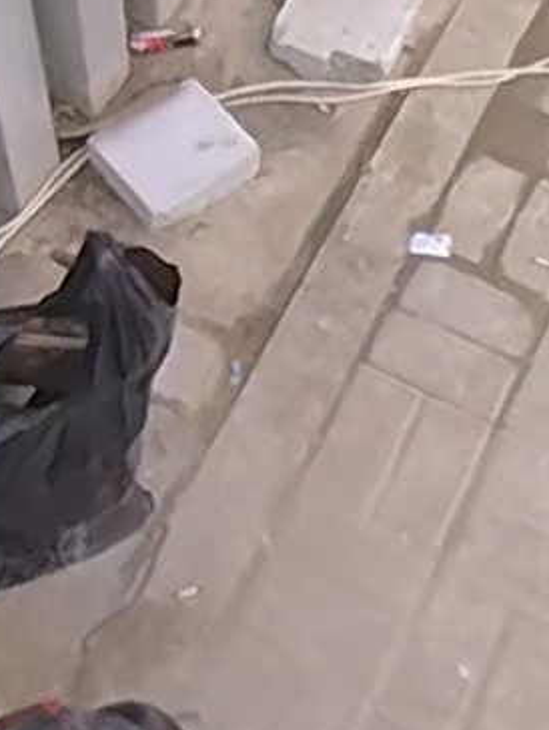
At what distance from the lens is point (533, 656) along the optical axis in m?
1.490

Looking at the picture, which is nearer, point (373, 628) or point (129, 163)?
point (373, 628)

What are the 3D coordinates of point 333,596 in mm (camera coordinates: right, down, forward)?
(74, 290, 1509)

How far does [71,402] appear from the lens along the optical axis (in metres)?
0.639

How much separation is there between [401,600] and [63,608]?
42.2cm

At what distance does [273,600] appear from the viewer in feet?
4.910

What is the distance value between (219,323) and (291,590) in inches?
15.02

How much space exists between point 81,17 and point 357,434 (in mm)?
670

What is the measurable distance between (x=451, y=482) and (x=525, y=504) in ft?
0.327

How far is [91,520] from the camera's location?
742 mm

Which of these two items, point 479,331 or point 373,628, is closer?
point 373,628

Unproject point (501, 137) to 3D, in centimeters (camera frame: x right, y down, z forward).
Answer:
(33.9, -34.0, 177.5)

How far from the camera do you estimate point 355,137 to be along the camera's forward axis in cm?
176.7

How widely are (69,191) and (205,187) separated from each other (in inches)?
8.13

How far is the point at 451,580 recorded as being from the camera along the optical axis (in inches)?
60.18

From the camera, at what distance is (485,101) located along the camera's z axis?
1.799 meters

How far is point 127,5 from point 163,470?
27.07 inches

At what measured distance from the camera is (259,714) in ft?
4.700

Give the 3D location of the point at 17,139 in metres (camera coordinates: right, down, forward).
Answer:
(-0.349, -0.306, 1.592)

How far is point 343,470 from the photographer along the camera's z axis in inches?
61.65
